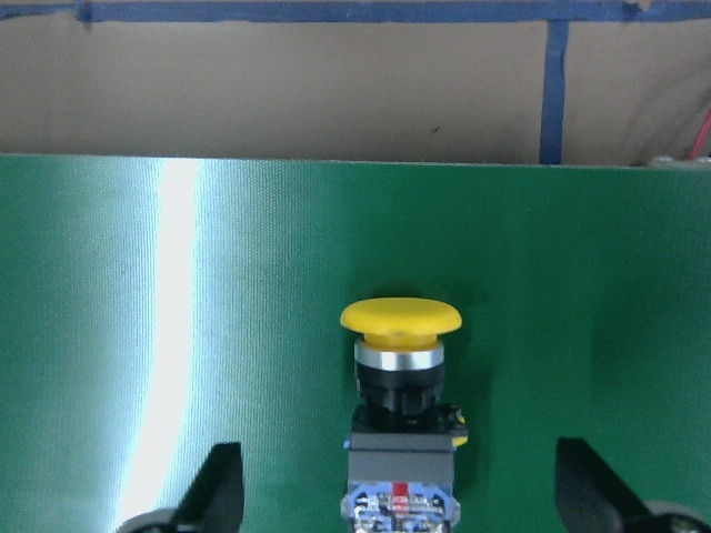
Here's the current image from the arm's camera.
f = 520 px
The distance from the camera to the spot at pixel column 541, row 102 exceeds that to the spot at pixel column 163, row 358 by 2 inches.
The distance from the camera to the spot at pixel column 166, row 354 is 8 inches.
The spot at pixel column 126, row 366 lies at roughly 8 inches from the camera.
